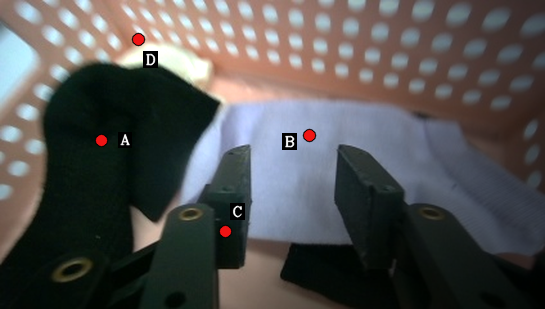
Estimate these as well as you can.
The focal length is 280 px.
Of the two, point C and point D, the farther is point D.
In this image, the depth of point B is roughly 157 millimetres.
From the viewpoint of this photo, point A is 159 millimetres away.
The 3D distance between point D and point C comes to 189 millimetres.
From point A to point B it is 118 millimetres.
